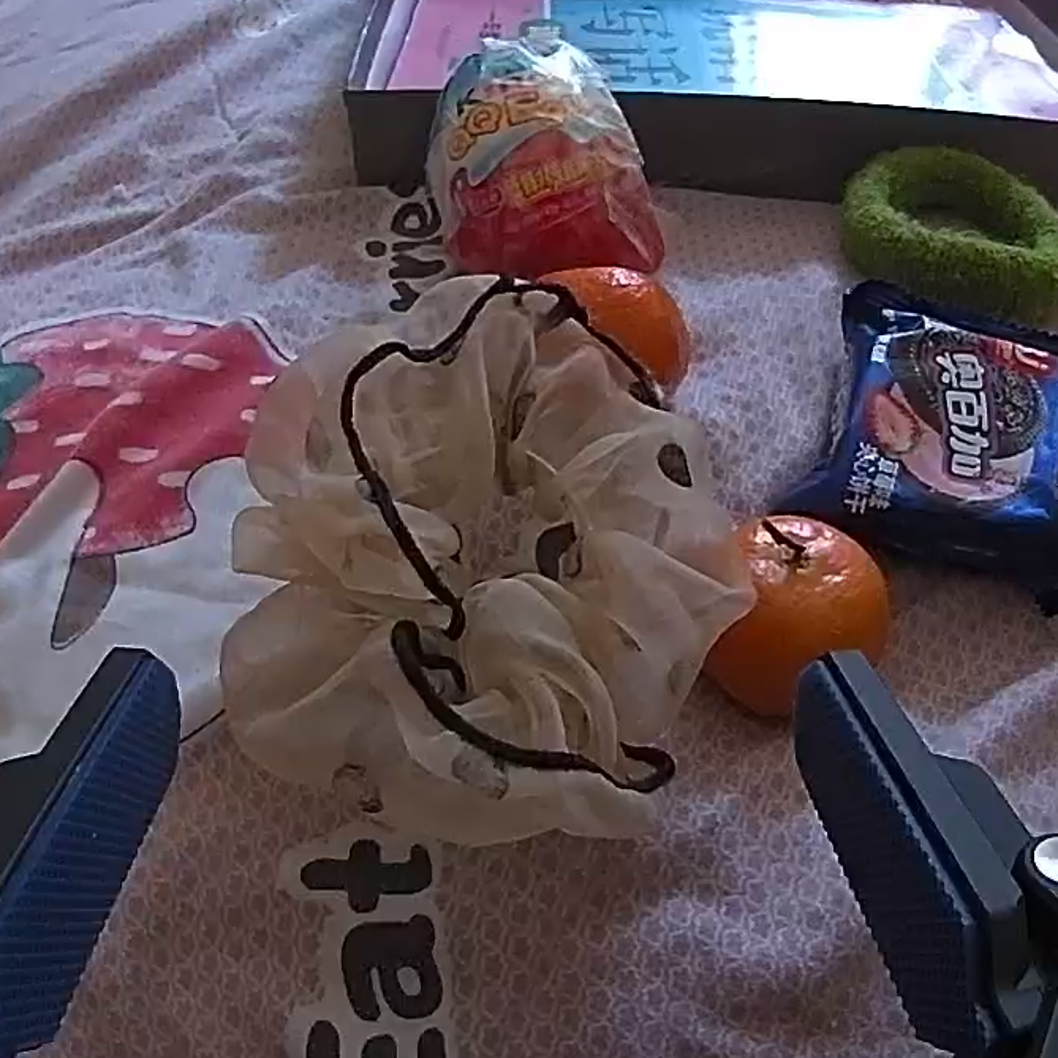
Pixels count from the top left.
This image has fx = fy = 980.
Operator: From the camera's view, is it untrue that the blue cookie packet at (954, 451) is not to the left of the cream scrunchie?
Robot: No
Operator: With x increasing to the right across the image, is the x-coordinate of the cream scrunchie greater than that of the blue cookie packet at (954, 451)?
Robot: No
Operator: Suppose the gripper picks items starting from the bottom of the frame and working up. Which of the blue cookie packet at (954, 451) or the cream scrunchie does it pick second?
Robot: The blue cookie packet
